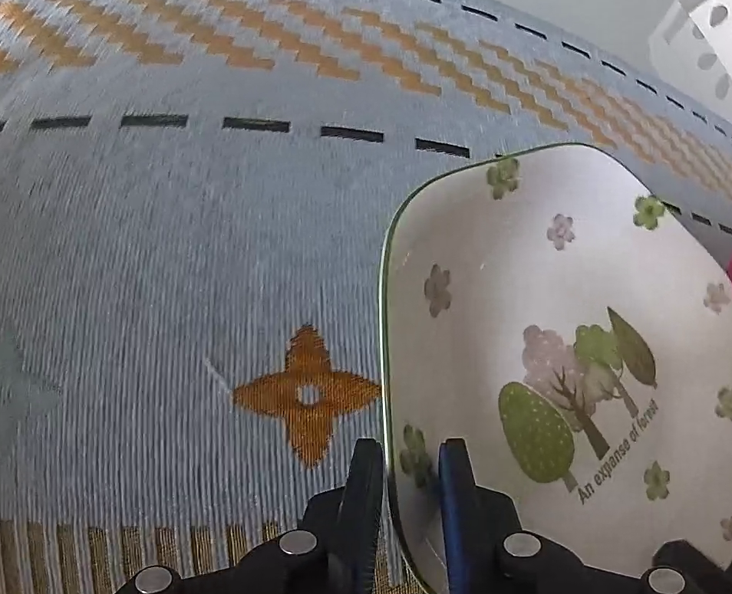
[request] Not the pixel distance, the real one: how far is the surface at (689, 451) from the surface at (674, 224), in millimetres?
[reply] The distance is about 101 millimetres.
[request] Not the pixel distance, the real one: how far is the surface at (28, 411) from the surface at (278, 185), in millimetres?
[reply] The distance is about 114 millimetres.
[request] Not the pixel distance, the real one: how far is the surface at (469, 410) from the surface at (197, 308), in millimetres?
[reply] The distance is about 91 millimetres.
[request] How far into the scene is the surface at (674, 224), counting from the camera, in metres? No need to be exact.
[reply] Maybe 0.18 metres.
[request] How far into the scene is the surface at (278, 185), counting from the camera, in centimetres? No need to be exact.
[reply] The depth is 16 centimetres.
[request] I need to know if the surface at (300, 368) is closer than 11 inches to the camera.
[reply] yes
